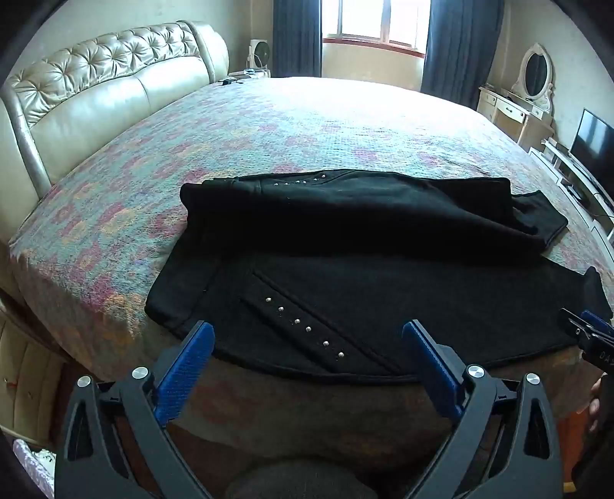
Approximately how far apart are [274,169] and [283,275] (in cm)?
19.8

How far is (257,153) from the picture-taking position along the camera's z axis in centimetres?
38.1

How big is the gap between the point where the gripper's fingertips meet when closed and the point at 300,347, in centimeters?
6.2

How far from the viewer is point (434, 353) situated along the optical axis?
0.085 meters

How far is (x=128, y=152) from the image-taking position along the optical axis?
382mm

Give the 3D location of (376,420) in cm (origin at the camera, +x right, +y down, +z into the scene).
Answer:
(5.4, 13.1, 15.0)

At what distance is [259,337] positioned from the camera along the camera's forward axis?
0.183 m

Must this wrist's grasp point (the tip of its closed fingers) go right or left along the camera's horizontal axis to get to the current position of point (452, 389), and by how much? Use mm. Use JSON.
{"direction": "right", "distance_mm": 53}

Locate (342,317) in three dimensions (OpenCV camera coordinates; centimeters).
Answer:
(3.0, 5.4, 20.0)

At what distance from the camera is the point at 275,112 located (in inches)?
22.42

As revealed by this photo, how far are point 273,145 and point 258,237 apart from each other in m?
0.246

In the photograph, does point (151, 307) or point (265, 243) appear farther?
point (265, 243)

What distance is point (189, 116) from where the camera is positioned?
21.15 inches

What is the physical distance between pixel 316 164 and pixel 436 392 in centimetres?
36.4

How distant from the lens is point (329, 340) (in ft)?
0.602

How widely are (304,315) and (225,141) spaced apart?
0.385 meters

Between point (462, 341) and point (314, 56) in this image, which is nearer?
point (462, 341)

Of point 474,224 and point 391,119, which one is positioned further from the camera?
point 391,119

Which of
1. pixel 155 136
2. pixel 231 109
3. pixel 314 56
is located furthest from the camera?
pixel 314 56

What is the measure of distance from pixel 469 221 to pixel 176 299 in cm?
35.1

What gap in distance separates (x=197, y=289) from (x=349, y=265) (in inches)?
5.99

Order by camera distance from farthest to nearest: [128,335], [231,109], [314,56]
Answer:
1. [314,56]
2. [231,109]
3. [128,335]

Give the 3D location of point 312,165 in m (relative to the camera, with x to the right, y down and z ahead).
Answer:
(0.008, -0.147, 0.368)

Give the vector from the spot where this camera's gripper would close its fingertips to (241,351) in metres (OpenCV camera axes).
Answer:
(-0.053, 0.042, 0.043)

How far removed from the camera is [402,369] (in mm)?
169

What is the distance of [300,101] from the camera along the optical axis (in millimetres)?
682

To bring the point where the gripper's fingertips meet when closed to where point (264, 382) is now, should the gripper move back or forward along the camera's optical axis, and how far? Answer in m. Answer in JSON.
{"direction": "forward", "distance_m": 0.037}
